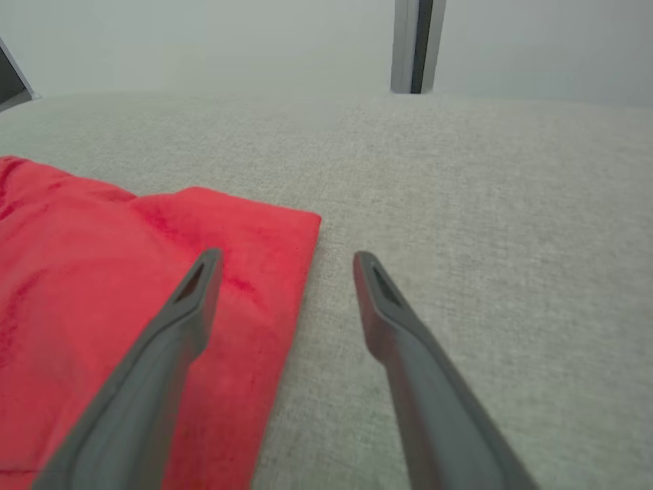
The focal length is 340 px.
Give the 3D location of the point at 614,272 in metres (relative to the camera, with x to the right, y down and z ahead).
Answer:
(0.122, 0.012, 0.152)

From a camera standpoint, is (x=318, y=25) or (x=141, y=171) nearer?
(x=141, y=171)

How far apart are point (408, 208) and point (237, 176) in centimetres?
11.1

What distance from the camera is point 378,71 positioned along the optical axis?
1.891 ft

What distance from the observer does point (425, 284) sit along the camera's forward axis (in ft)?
0.494

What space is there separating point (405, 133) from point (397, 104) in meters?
0.053

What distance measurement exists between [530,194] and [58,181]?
0.262 m

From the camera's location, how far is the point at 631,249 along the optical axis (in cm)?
16.0

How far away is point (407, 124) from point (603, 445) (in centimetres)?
21.5

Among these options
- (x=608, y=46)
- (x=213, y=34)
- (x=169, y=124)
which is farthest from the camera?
(x=213, y=34)

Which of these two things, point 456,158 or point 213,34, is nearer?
point 456,158

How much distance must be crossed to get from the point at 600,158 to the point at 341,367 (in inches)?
8.28

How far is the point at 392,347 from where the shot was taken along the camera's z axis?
79 millimetres

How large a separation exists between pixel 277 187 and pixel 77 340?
0.133 m

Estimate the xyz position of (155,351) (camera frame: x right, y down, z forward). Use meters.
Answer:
(-0.036, 0.022, 0.067)

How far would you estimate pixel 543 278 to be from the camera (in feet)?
0.495

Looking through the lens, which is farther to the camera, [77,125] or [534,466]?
[77,125]

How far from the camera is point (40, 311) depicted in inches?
4.34

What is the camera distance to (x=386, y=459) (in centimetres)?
10.7

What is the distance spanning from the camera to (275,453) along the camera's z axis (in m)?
0.109

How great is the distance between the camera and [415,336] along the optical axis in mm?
78

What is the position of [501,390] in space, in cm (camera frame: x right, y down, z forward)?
(5.9, 5.0, 11.9)

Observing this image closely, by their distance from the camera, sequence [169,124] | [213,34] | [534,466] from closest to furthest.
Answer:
[534,466], [169,124], [213,34]
